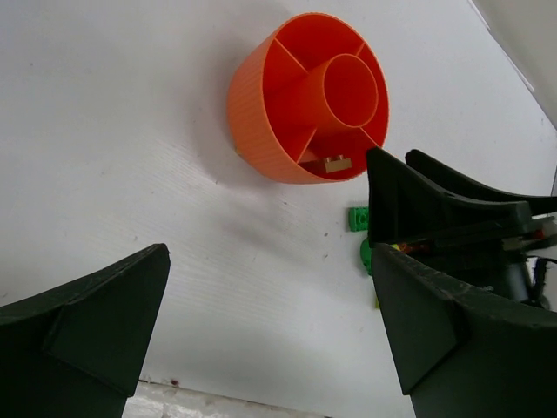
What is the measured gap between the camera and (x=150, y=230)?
0.315 metres

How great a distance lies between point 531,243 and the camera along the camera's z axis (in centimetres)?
19.7

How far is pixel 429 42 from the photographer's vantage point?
52.6 cm

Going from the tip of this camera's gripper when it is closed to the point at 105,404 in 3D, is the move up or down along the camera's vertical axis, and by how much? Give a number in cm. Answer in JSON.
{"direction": "down", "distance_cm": 3.9}

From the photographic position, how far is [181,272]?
1.085 ft

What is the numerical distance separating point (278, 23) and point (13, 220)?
32.6cm

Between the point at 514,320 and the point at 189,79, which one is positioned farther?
the point at 189,79

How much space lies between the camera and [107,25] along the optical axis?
0.961 feet

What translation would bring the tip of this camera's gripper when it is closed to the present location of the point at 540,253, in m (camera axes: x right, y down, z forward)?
(0.156, 0.007, 0.045)

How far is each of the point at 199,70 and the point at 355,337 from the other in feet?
1.229

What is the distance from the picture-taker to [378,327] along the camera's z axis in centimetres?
47.5

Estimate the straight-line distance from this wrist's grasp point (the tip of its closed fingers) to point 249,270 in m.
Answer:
0.226

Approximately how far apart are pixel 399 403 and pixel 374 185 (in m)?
0.399

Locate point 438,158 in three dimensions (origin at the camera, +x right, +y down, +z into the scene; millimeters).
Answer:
(251, -88, 540)

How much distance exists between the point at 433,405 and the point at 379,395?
450 millimetres

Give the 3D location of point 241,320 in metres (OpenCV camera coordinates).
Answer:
(-0.042, 0.114, 0.365)

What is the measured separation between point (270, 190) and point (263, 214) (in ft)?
0.094

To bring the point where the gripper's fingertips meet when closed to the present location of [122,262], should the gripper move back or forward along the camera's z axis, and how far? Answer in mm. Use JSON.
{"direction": "back", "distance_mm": 32}

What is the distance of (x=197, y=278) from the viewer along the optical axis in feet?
1.113

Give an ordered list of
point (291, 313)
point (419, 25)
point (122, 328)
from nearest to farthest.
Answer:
1. point (122, 328)
2. point (291, 313)
3. point (419, 25)

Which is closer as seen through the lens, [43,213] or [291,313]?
[43,213]

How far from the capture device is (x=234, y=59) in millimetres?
356

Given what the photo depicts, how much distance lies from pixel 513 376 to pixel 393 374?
495mm

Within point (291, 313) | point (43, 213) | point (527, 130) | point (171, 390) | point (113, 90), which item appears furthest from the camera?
point (527, 130)

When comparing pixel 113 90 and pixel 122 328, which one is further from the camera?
pixel 113 90

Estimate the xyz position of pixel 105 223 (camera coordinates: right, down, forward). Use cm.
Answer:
(-15.3, 0.8, 29.5)

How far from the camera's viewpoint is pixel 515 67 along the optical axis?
67.3cm
